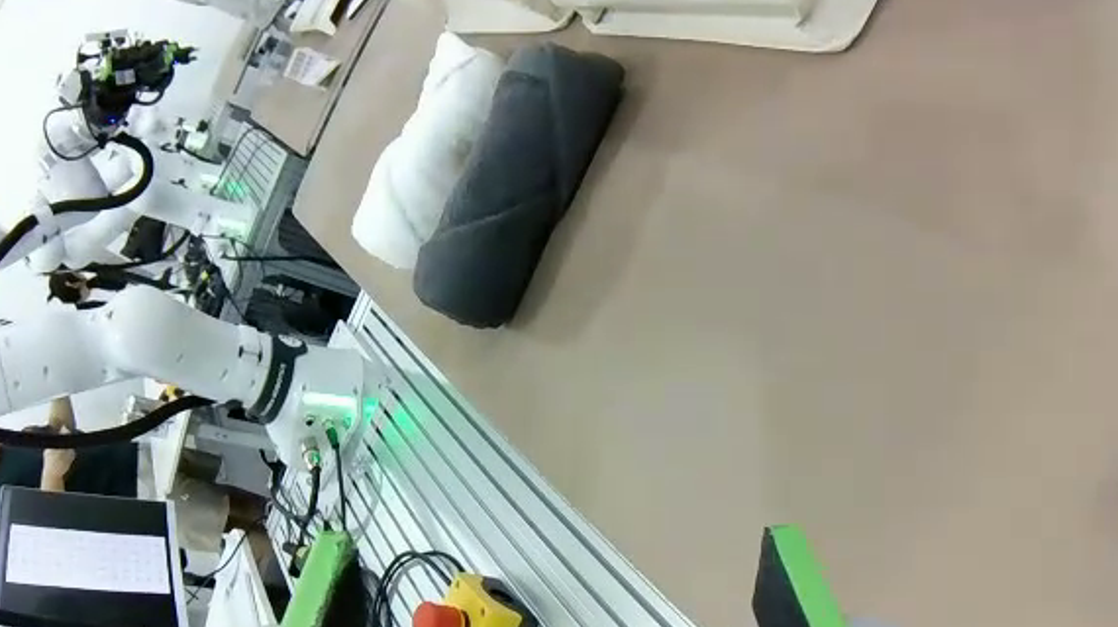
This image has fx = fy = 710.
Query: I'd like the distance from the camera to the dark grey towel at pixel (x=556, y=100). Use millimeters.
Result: 468 mm
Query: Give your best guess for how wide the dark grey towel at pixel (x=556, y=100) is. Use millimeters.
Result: 78 mm
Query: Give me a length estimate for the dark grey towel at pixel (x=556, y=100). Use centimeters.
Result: 20.9 cm
